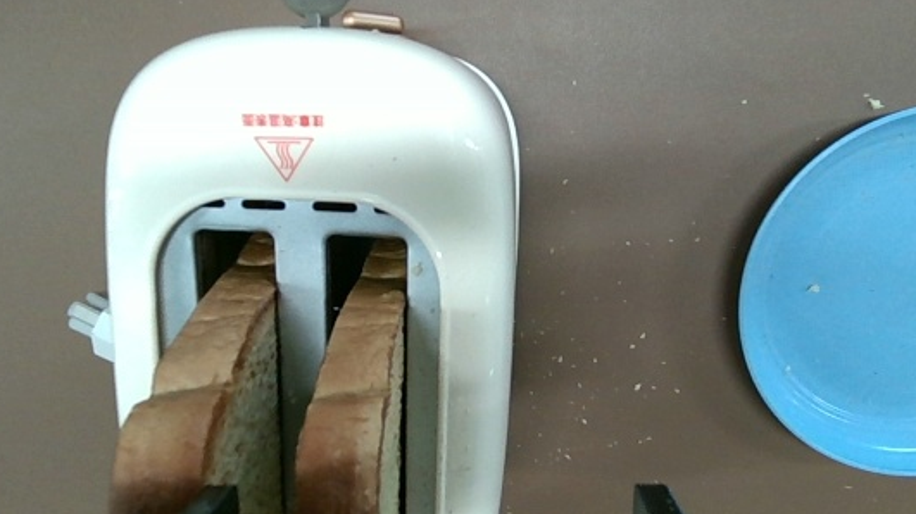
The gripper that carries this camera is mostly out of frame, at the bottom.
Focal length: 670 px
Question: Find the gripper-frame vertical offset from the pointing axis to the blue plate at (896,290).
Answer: 2.1 cm up

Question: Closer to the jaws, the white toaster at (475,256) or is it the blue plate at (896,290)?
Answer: The white toaster

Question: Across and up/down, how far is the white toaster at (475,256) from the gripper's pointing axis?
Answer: 0.9 cm to the right; 5.6 cm up

